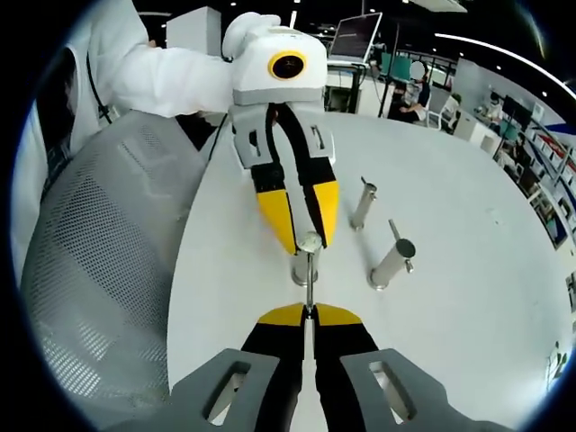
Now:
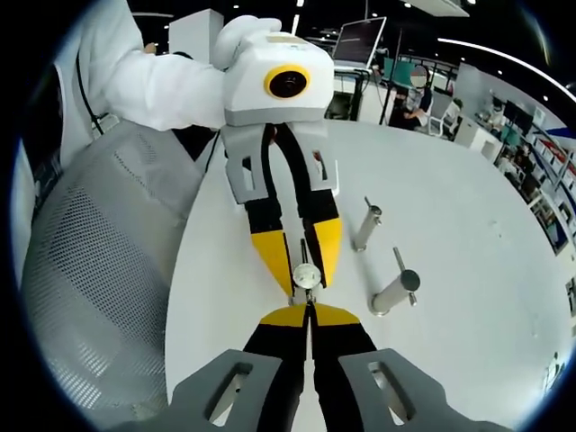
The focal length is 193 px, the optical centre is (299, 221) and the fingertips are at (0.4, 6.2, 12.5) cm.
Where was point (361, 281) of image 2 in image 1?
[360, 258]
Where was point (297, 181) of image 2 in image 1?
[297, 153]
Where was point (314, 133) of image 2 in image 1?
[312, 111]
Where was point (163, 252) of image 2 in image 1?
[166, 242]
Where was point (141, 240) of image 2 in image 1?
[146, 227]
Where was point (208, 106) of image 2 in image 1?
[215, 91]
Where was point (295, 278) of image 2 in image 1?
[298, 242]
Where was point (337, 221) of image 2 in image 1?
[334, 185]
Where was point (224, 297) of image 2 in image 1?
[228, 277]
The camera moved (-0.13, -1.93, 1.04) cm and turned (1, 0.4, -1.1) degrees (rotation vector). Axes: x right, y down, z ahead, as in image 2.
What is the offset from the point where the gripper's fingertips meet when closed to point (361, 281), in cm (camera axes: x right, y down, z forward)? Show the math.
Match in image 1: (360, 258)
Lens distortion: too large to triangulate
Depth ≈ 19.1 cm
Right of the camera ≈ 6.6 cm
Down from the camera ≈ 6.4 cm
From the fingertips = (right, down, depth) - fingertips = (6.6, 6.4, 19.1) - (0.4, 6.2, 12.5) = (6.2, 0.2, 6.6) cm
Between the fingers? no
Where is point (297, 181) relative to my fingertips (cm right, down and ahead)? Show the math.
Match in image 1: (297, 153)
Lens distortion: too large to triangulate
Depth ≈ 14.5 cm
Right of the camera = (x - centre x) · depth / focal length = (297 - 299) · 14.5 / 193 = -0.2 cm
Down from the camera = (y - centre y) · depth / focal length = (181 - 221) · 14.5 / 193 = -3.0 cm
From the fingertips = (right, down, depth) - fingertips = (-0.2, -3.0, 14.5) - (0.4, 6.2, 12.5) = (-0.6, -9.2, 2.0) cm
Between the fingers? no
